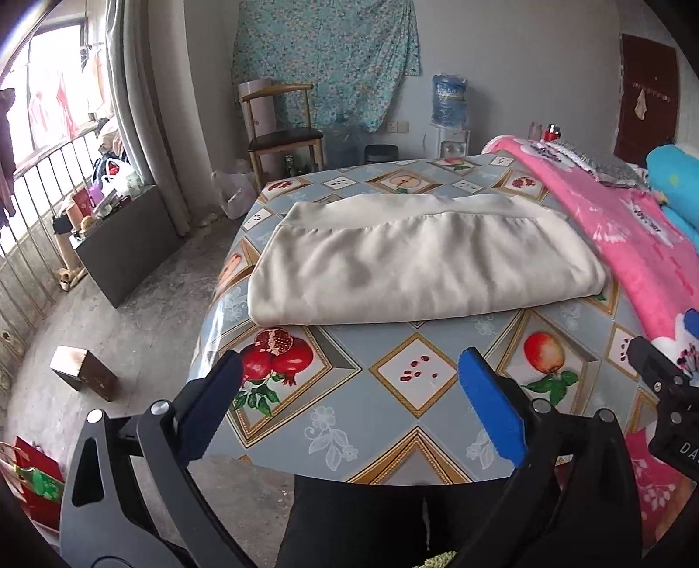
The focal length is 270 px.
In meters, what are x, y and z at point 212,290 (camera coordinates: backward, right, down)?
(-1.062, -0.609, 0.054)

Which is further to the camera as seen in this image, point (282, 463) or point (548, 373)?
point (548, 373)

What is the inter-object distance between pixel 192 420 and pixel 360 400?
181 mm

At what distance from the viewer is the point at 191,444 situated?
0.199 ft

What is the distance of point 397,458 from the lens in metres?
0.185

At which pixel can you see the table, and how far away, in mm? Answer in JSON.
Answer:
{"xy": [393, 419], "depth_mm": 208}

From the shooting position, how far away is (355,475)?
0.179 m

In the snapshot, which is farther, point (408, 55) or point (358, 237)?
point (408, 55)

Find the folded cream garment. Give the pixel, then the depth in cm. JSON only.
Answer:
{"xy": [419, 266], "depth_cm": 30.5}

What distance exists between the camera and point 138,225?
1.037 metres

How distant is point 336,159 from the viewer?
1.821m

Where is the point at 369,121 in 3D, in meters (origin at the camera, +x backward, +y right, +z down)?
(-1.751, 0.135, -1.162)

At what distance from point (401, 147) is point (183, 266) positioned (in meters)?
1.755

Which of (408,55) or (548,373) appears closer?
(548,373)

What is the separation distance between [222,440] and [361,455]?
0.432 ft

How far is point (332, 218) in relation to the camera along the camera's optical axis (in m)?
0.420

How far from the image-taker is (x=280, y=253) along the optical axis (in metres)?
0.350

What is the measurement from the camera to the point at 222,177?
1.386 metres

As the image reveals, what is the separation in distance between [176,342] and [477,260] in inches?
40.89
